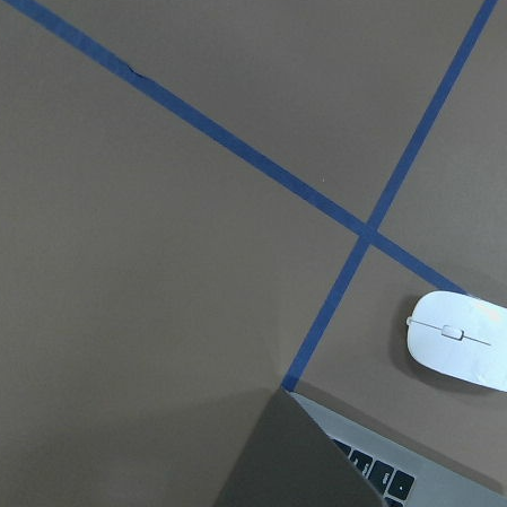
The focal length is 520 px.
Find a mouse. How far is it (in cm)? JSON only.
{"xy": [472, 340], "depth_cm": 36.6}
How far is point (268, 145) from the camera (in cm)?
34.0
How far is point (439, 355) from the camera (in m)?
0.361
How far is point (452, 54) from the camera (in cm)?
39.5
